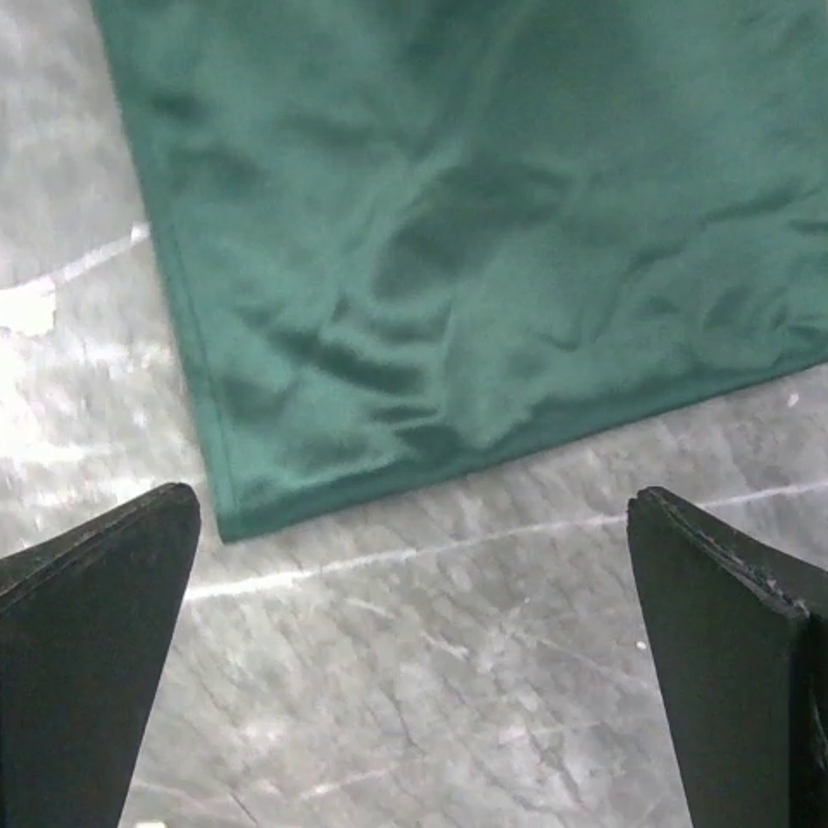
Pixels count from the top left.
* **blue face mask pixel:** blue face mask not visible
